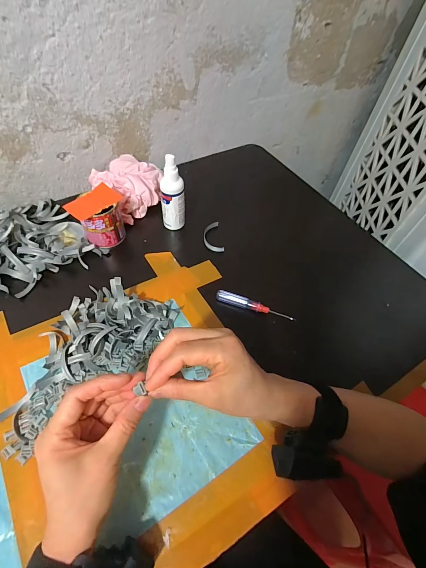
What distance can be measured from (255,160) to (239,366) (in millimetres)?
561

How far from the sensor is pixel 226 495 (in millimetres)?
290

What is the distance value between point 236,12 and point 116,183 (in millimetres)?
350

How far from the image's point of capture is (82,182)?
55.4 cm

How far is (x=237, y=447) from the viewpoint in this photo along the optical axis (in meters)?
0.318

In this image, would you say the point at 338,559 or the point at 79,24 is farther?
the point at 338,559

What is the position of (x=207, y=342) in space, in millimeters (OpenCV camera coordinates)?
(-5, 51, 241)

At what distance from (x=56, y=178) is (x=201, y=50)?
0.344m

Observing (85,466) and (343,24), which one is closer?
(85,466)

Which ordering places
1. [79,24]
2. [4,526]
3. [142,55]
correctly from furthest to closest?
[142,55] > [79,24] > [4,526]

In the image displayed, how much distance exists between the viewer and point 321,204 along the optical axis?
2.113 feet

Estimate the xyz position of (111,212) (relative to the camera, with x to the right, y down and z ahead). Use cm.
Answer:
(-16.0, -11.1, 44.3)

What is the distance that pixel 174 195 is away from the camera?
0.463 m

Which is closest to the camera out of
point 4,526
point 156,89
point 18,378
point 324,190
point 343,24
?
point 4,526

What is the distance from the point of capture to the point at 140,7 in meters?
0.427

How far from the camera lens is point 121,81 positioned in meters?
0.479

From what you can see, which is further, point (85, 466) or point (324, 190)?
point (324, 190)

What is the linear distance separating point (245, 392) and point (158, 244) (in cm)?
36.1

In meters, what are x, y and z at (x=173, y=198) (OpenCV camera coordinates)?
(-0.065, -0.139, 0.467)

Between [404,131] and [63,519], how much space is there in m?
0.871

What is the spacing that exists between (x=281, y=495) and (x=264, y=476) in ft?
0.079

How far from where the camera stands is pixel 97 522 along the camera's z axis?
0.668 ft

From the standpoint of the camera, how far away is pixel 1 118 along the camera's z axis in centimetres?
42.4
